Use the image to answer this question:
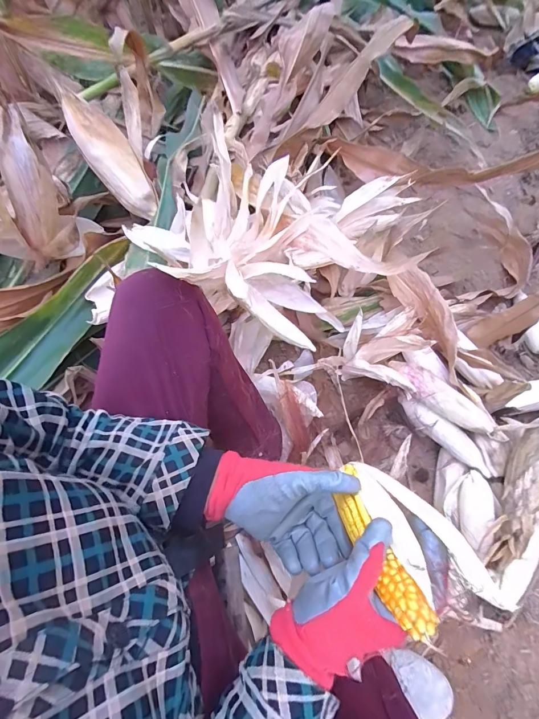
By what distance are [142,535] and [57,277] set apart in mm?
524

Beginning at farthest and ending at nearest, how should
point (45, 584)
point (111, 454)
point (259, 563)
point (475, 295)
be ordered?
point (475, 295) > point (259, 563) > point (111, 454) > point (45, 584)

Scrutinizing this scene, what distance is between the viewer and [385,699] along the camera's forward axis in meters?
0.430

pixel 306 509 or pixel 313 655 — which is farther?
pixel 306 509

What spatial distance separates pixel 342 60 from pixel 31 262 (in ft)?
3.672

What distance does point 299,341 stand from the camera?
49.5 centimetres

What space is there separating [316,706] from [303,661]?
0.030 metres

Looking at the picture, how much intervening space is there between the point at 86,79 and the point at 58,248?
24.32 inches

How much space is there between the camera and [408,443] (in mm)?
697

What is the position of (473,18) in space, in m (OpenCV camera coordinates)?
(0.947, -1.581, 1.626)

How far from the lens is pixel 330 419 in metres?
0.789

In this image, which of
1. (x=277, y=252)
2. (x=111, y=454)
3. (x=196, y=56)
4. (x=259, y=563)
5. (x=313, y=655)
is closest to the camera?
(x=313, y=655)

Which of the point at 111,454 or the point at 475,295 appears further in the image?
the point at 475,295

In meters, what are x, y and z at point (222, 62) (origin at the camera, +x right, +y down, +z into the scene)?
(-0.134, -0.846, 1.001)

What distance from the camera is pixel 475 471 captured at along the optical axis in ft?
2.101

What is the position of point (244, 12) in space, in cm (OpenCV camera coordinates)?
(-7.3, -101.9, 102.8)

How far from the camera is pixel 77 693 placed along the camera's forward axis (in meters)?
0.199

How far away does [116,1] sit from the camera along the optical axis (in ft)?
3.560

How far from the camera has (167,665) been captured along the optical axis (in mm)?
252

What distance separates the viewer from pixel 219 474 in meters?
0.357

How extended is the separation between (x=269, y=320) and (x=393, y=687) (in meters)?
0.502

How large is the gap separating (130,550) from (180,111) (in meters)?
1.193

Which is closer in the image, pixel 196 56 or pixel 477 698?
pixel 477 698
